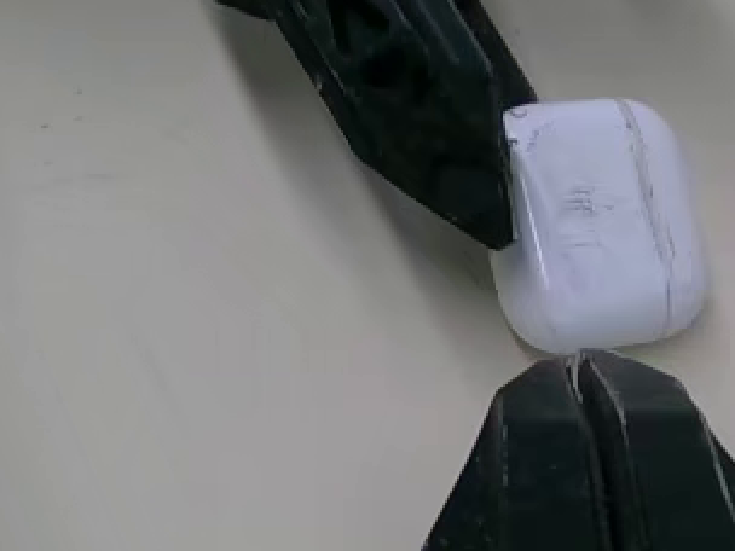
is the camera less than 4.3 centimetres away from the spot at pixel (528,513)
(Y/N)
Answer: N
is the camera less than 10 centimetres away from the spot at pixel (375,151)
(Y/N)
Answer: N
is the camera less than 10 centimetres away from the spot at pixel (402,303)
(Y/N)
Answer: N
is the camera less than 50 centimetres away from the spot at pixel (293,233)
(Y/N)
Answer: Y
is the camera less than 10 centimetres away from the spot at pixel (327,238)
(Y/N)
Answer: N
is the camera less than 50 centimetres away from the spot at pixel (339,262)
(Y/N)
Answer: Y
